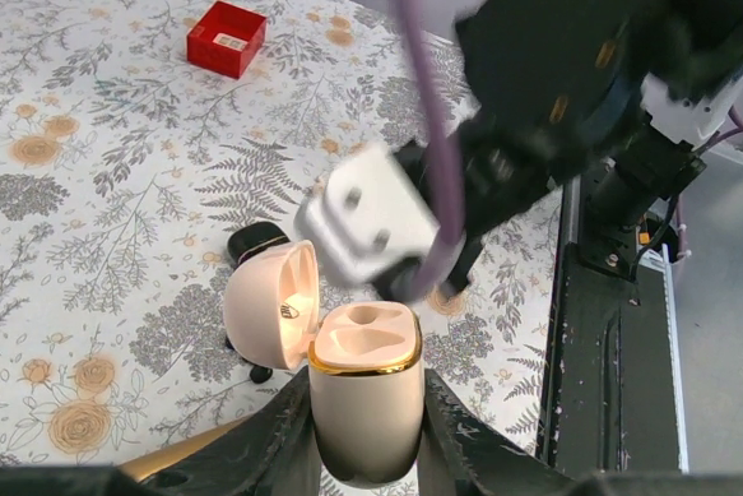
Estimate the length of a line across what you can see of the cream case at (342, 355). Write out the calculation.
True size ≈ 4.8 cm
Edge pixels: (262, 252), (416, 450)
Apparent size = √((416 - 262)² + (450 - 252)²) = 251 px
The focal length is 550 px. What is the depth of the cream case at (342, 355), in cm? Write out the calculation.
Distance = focal length × true size / apparent size = 550 × 4.8 / 251 = 10.5 cm
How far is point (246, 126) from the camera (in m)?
0.60
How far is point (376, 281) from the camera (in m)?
0.22
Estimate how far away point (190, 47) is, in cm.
62.5
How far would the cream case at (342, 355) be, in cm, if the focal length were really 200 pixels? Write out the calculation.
Distance = focal length × true size / apparent size = 200 × 4.8 / 251 = 3.8 cm
